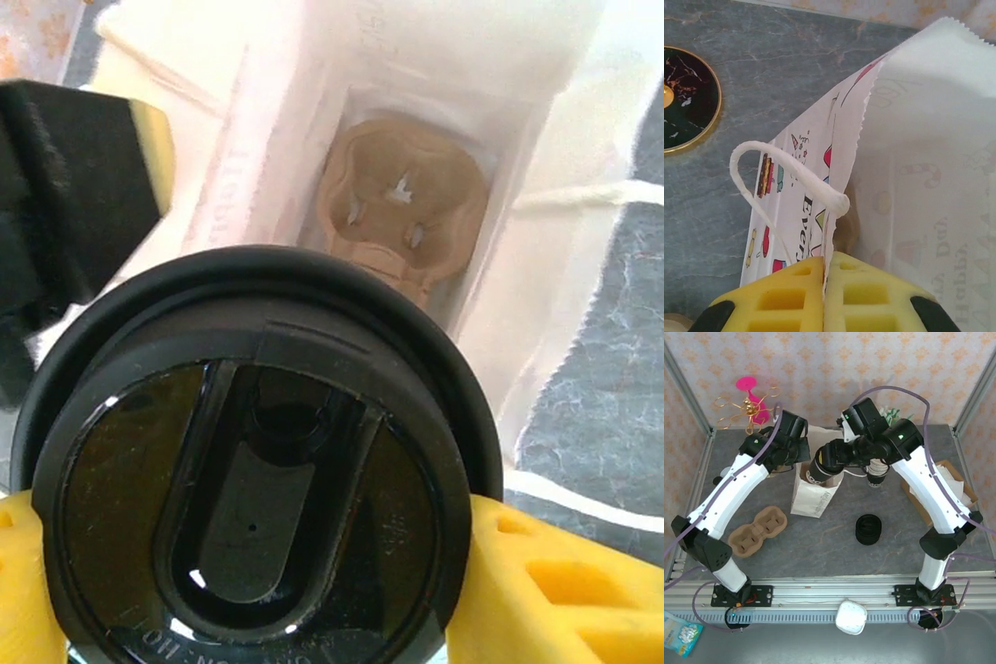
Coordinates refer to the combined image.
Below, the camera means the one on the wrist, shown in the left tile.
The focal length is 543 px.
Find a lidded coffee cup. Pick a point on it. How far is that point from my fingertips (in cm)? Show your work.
Where the fingertips would meet: at (267, 530), depth: about 9.3 cm
Lidded coffee cup: at (249, 457), depth: about 8.1 cm
Forward = object depth - fingertip depth = 8.1 - 9.3 = -1.2 cm
Right of the fingertips: about -0.3 cm
Down from the fingertips: about -1.6 cm
Straight-line distance = sqrt(forward^2 + right^2 + down^2) = sqrt((-1.2)^2 + (-0.3)^2 + (-1.6)^2) = 2.0 cm
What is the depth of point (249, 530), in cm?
8.1
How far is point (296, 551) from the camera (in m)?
0.08
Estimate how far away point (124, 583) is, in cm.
8.2
